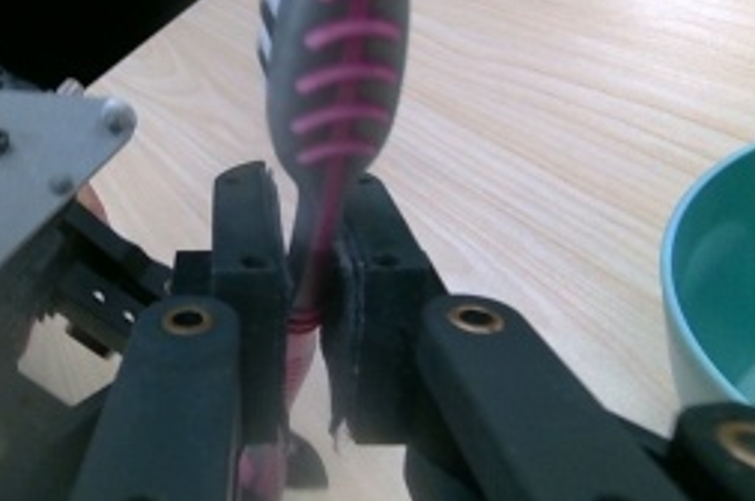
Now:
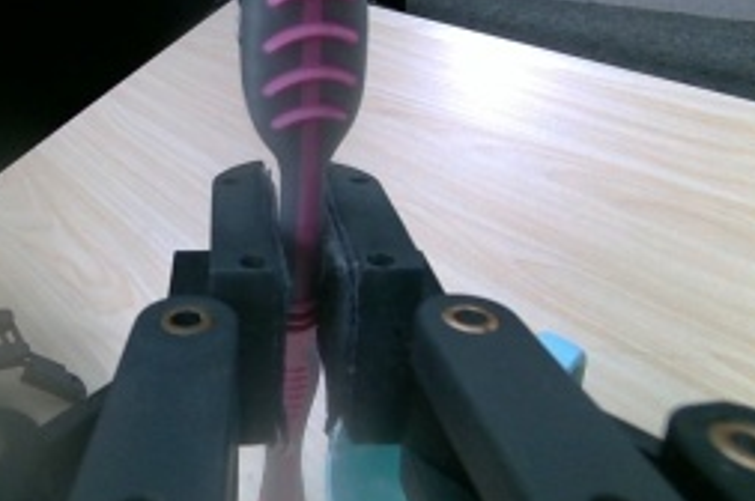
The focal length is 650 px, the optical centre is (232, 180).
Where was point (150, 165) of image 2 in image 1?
hidden
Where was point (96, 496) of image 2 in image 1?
on the gripper
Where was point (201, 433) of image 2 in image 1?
on the gripper
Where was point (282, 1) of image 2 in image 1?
moved
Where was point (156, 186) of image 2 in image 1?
hidden
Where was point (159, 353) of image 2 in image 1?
on the gripper
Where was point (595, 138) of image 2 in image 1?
out of view
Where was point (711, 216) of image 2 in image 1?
out of view
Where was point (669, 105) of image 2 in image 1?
out of view
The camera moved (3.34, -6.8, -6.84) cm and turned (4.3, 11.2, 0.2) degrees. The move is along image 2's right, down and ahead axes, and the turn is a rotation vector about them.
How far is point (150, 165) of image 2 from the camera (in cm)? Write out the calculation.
In image 1: hidden, so can't triangulate
Depth by eye: about 53.9 cm
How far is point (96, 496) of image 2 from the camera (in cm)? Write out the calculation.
In image 1: it moves with the camera, so can't triangulate
Depth by eye: about 4.9 cm
